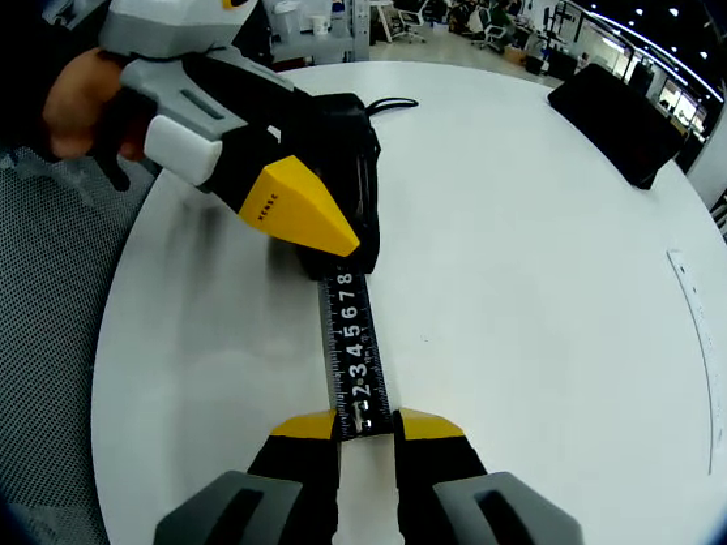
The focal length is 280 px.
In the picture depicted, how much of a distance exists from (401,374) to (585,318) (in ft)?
0.443

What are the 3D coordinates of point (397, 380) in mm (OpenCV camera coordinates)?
(17, 53, 130)

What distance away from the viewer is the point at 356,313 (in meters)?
0.132

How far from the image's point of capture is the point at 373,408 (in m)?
0.111

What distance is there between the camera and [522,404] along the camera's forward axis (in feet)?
0.390

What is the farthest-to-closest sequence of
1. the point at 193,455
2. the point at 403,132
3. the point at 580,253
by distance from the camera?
the point at 403,132, the point at 580,253, the point at 193,455

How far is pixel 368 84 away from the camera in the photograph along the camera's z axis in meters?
0.318

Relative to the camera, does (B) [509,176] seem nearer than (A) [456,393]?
No

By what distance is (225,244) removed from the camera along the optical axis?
17.6cm

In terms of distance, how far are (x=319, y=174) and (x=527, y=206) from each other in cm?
17.3

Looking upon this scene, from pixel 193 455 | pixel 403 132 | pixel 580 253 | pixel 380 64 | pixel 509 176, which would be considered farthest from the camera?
pixel 380 64

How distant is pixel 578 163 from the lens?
0.785 ft

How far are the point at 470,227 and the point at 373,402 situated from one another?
131 mm

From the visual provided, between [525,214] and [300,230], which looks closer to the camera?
[300,230]

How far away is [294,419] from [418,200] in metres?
0.162

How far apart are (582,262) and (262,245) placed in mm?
237

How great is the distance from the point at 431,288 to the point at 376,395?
0.070 meters

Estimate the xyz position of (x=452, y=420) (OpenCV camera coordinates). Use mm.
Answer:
(44, 73, 118)

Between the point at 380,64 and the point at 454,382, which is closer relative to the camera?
the point at 454,382

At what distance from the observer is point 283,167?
0.323 ft

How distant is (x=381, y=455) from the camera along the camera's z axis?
110 millimetres

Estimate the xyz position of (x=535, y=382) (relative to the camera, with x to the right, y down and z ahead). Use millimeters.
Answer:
(97, 61, 125)

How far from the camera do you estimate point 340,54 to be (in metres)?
0.762
